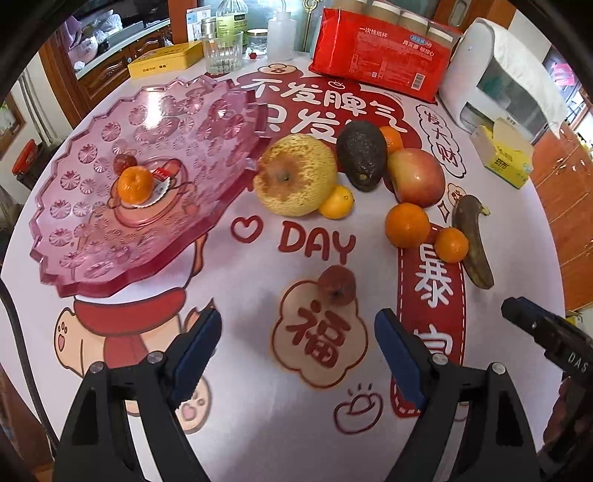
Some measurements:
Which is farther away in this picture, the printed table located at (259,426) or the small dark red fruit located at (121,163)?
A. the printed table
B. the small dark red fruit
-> B.
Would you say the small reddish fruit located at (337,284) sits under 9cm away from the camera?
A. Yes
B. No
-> B.
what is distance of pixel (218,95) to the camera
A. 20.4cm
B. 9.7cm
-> A.
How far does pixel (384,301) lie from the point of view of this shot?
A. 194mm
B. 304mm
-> A.
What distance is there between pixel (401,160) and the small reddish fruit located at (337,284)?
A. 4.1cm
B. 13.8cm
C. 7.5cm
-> B.
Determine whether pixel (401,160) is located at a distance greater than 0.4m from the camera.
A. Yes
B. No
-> B.
